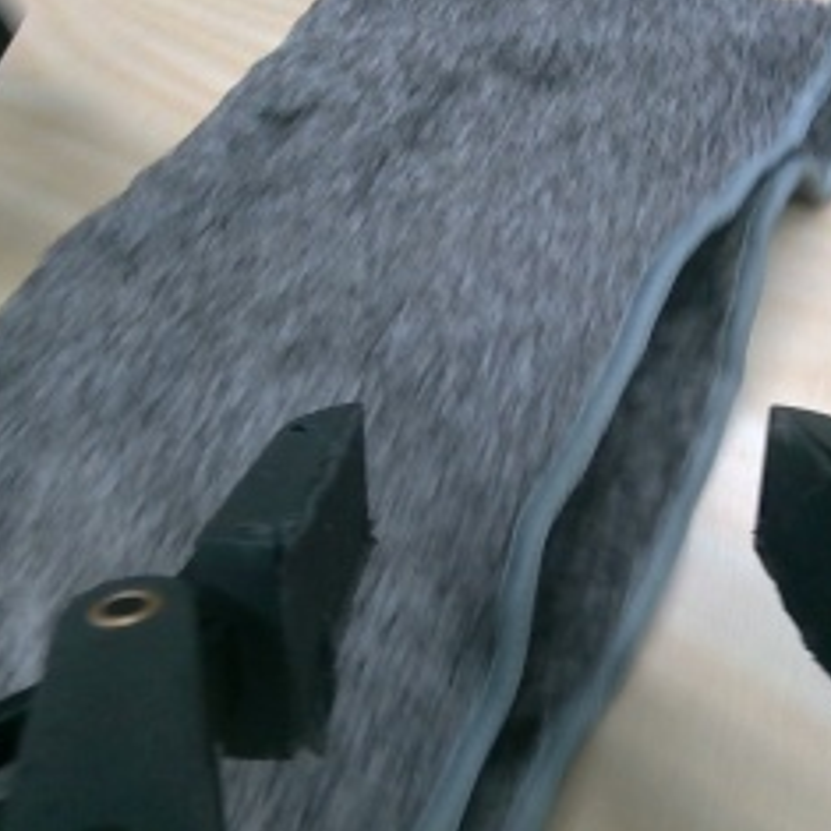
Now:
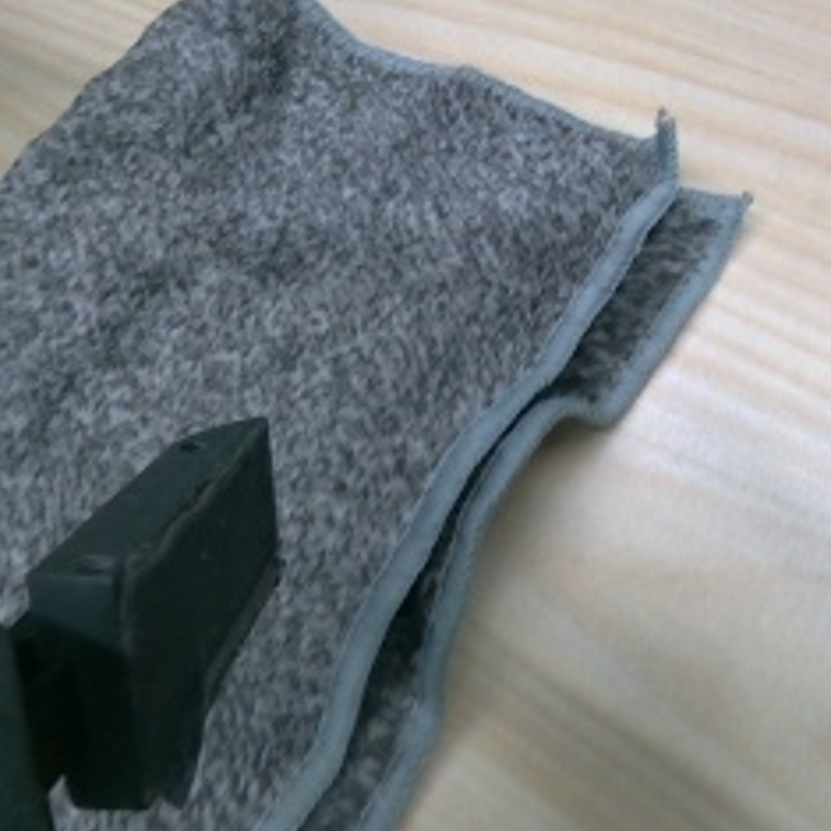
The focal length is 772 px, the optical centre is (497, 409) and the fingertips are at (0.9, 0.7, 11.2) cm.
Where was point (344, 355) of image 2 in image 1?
[620, 134]
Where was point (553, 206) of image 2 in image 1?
[777, 31]
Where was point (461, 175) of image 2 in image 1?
[690, 17]
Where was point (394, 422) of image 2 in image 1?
[677, 173]
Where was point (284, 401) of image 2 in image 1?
[575, 166]
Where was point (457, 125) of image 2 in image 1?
out of view
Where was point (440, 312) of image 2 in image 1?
[699, 102]
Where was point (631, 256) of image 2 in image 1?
out of view
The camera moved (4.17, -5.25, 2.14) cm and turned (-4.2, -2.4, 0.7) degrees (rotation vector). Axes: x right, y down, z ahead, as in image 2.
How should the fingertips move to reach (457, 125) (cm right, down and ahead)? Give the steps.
Match in image 1: out of view, so can't triangulate
Depth by eye: about 17.2 cm
Right of the camera = (x - centre x) * depth / focal length = (457 - 497) * 17.2 / 772 = -0.9 cm
Down from the camera = (y - centre y) * depth / focal length = (125 - 409) * 17.2 / 772 = -6.3 cm
From the fingertips = (right, down, depth) - fingertips = (-0.9, -6.3, 17.2) - (0.9, 0.7, 11.2) = (-1.8, -7.0, 6.0) cm
Would closing now pinch that exact spot? no
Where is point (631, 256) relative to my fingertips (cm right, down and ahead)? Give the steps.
Match in image 1: out of view, so can't triangulate
Depth by eye: about 15.7 cm
Right of the camera = (x - centre x) * depth / focal length = (631 - 497) * 15.7 / 772 = 2.7 cm
Down from the camera = (y - centre y) * depth / focal length = (256 - 409) * 15.7 / 772 = -3.1 cm
From the fingertips = (right, down, depth) - fingertips = (2.7, -3.1, 15.7) - (0.9, 0.7, 11.2) = (1.8, -3.8, 4.5) cm
Would closing now pinch that exact spot? no
